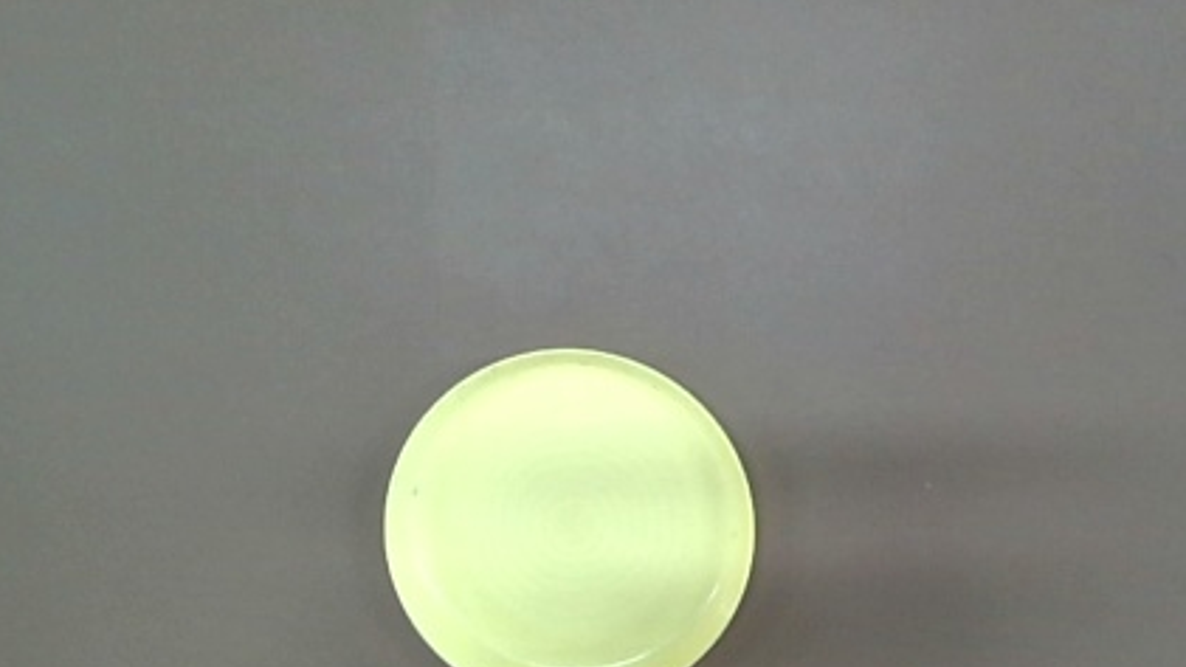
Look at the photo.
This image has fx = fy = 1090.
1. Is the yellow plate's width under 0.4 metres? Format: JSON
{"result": true}
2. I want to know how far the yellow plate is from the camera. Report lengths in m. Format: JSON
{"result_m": 0.562}
